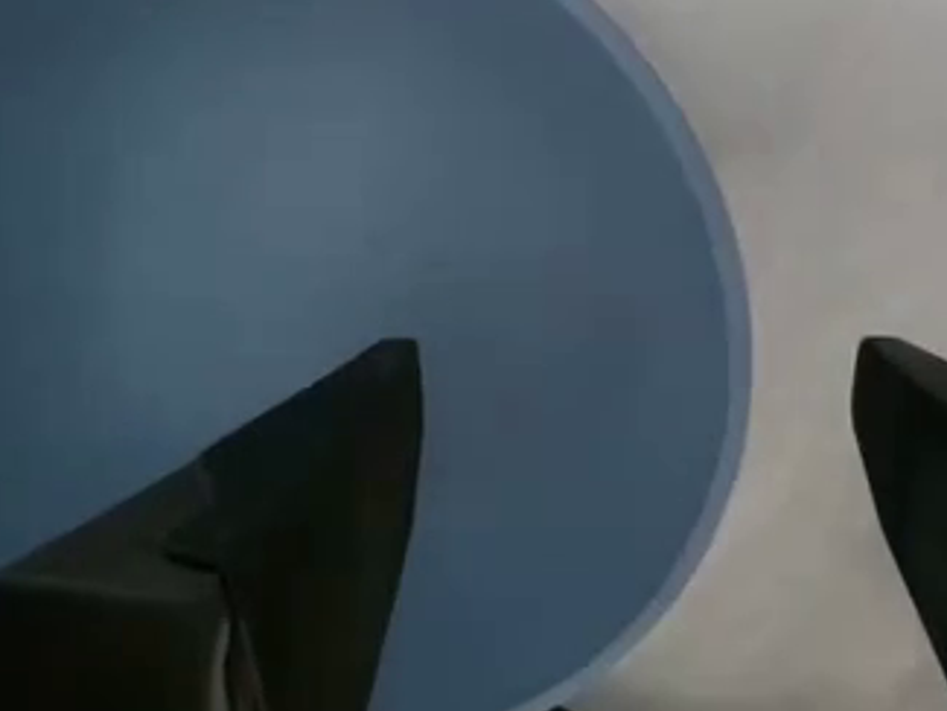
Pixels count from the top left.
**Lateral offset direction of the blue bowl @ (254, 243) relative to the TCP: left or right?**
left

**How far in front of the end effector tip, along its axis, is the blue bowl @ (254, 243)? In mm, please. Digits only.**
82

